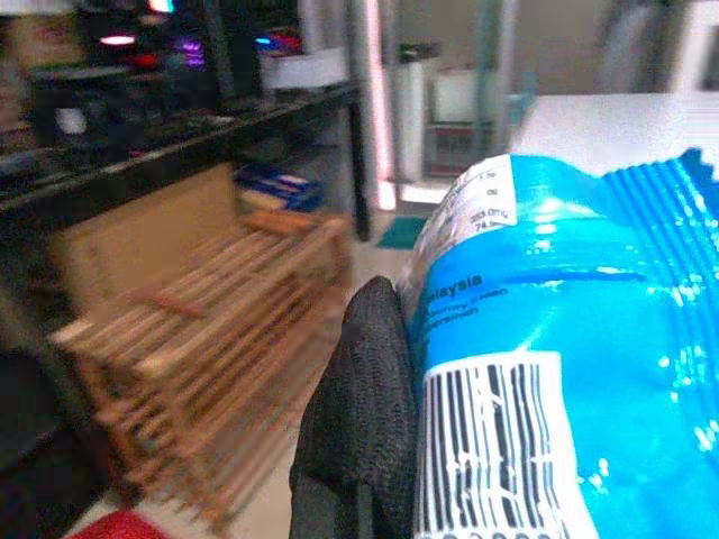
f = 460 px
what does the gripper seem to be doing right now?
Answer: holding or grasping a packet
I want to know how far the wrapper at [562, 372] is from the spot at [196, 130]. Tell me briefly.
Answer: Around 113.5cm.
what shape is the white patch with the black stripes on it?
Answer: roughly rectangular
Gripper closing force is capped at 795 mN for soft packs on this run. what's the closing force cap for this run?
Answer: The closing force is capped at 795 mN.
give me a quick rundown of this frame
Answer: A shiny blue packet with a barcode is up close next to a dark textured gripper finger, with a slatted wooden rack, a dark shelf or table and a white surface blurred behind.
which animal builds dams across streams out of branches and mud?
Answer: a beaver
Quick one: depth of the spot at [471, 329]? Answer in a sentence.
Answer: The spot at [471, 329] sits about 6.4cm away.
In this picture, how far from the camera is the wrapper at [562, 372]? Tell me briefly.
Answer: About 6.2cm.
